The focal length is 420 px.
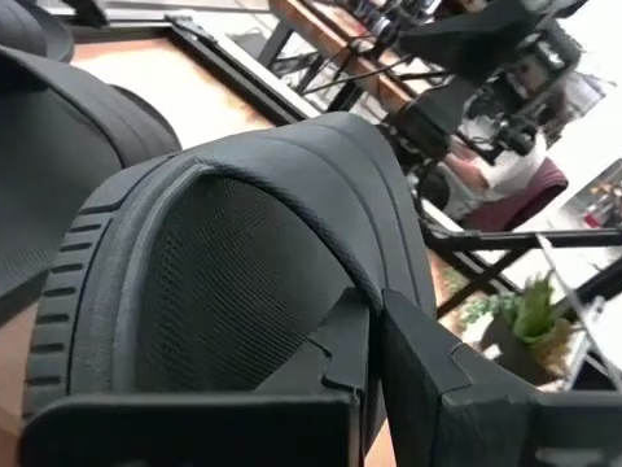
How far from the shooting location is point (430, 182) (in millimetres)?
625

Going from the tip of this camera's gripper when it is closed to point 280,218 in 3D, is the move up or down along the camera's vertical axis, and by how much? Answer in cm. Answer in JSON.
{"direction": "up", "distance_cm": 2.5}

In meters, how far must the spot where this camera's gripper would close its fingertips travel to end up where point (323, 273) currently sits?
0.035

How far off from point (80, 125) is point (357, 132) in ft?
0.622

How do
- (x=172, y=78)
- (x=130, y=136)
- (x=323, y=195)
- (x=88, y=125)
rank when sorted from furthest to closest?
(x=172, y=78), (x=88, y=125), (x=130, y=136), (x=323, y=195)

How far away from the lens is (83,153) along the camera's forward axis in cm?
24.6

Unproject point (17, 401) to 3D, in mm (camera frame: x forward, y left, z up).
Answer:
(167, 112, -64)

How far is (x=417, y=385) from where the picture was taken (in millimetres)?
66

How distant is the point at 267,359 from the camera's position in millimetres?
124

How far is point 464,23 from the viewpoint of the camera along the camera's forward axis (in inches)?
11.14

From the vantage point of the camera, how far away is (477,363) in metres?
0.065

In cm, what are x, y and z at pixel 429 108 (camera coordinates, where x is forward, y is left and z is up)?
(56.4, -16.3, 17.1)

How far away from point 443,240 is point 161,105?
0.435 m

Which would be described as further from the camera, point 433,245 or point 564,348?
point 433,245

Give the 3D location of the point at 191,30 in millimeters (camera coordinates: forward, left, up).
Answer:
(631, 175, 299)

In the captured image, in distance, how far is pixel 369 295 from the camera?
93 mm

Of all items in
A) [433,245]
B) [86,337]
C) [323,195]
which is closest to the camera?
[86,337]

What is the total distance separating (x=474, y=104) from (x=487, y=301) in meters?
0.317

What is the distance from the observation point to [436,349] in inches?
2.76

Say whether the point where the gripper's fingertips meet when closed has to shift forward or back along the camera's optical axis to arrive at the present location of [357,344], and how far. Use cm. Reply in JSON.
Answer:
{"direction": "back", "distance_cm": 3.5}

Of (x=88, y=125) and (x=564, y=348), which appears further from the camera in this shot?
(x=564, y=348)

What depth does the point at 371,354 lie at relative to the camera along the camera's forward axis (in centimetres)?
9.2

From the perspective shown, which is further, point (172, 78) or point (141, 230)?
point (172, 78)

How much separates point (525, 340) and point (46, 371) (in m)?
0.482

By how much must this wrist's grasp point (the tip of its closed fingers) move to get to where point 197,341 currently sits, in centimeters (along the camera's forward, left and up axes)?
(0.3, 4.7, -0.8)

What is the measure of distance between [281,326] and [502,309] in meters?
0.440

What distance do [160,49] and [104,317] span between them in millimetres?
579
